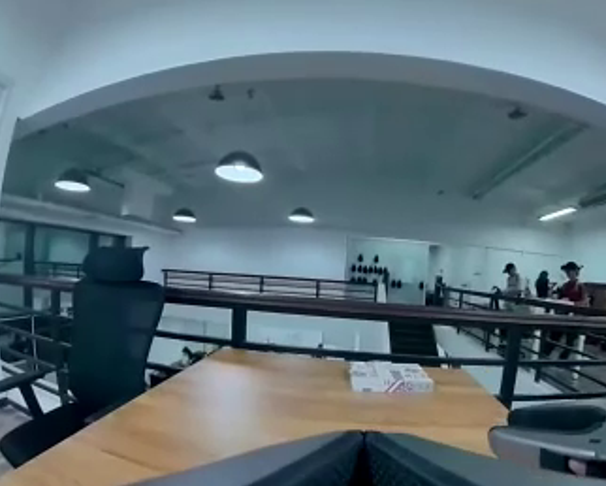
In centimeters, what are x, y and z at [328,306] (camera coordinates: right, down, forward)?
(11.1, 28.7, 128.1)

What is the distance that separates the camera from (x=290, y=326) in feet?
22.43

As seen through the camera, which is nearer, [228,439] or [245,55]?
[228,439]

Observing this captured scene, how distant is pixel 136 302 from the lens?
1.26 meters

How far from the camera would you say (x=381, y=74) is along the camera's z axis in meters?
1.52

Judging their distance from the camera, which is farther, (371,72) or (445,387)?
(371,72)

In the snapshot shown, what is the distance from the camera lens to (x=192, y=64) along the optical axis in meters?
1.62

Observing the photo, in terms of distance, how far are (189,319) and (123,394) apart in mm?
6527

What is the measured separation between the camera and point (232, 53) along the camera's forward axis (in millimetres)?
1549

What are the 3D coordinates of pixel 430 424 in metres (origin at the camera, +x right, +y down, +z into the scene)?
(0.307, 0.457, 0.574)

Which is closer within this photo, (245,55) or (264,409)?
(264,409)

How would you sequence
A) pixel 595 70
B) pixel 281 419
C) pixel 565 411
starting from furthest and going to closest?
pixel 595 70 > pixel 281 419 > pixel 565 411

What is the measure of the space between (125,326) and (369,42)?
184.5cm

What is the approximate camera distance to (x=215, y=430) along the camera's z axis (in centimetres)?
56.3

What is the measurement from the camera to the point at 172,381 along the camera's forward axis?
0.82m

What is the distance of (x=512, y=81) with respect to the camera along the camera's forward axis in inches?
49.56

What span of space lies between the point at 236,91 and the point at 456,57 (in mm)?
3393

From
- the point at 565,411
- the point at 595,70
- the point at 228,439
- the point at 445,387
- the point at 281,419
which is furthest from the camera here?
the point at 595,70

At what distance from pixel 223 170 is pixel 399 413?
3.50m

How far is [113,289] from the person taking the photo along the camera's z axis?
4.253ft

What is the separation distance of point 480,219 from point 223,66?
20.910 feet

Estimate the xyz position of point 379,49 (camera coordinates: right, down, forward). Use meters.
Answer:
(0.352, -1.037, 1.372)

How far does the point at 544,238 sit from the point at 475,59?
644.2 centimetres
